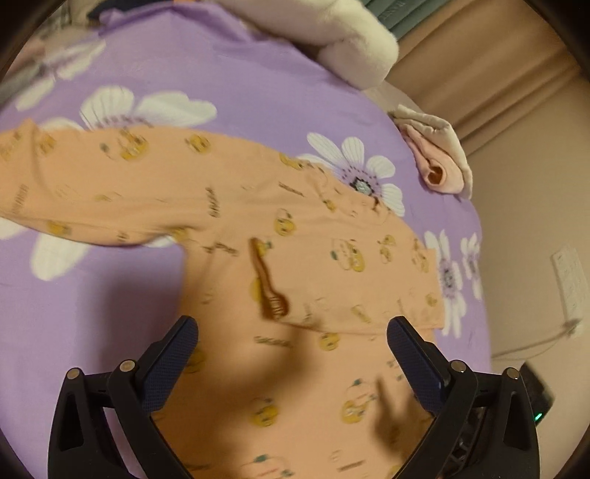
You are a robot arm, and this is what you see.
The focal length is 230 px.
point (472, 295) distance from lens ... 20 inches
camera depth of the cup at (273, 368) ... not in this picture
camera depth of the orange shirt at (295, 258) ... 8 inches
